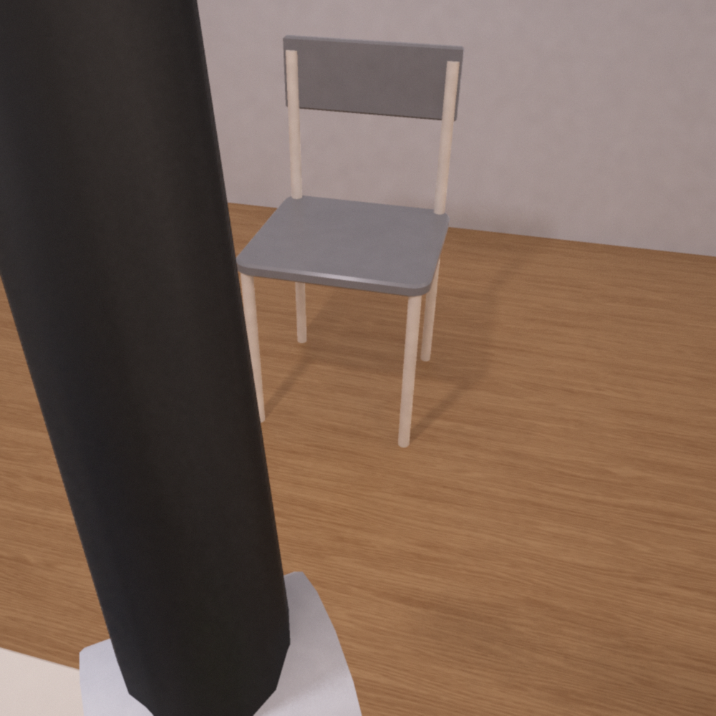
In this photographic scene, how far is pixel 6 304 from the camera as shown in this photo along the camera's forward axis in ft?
7.14

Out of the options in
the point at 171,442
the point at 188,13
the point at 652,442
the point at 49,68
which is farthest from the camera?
the point at 652,442

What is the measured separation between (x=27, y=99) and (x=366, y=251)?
1.36 metres

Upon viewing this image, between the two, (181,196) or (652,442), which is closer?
(181,196)

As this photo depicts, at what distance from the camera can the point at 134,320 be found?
0.20 meters

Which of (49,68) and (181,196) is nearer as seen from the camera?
(49,68)

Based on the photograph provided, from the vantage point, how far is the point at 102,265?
0.19 metres

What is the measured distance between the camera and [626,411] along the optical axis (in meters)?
1.79

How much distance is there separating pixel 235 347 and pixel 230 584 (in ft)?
0.30

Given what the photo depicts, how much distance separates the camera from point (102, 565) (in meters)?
0.24

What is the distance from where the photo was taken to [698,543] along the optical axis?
143.0 centimetres

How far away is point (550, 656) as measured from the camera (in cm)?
121.3

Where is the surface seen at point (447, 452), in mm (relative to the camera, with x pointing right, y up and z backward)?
(220, -234, -1645)

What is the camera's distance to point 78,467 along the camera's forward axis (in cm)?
22.2

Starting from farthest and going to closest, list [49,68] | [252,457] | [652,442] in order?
1. [652,442]
2. [252,457]
3. [49,68]

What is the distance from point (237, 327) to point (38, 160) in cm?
8.0

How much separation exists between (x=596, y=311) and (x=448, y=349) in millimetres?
567

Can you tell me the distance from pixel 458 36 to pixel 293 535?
1.82 metres

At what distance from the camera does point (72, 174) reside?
0.18 m

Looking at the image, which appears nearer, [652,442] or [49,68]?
[49,68]

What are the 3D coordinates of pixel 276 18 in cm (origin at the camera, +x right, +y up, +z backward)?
(-30.0, 124.1, -243.3)

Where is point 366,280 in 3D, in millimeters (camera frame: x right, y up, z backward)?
(17, 164, -1409)

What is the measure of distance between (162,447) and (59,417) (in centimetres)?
3.5
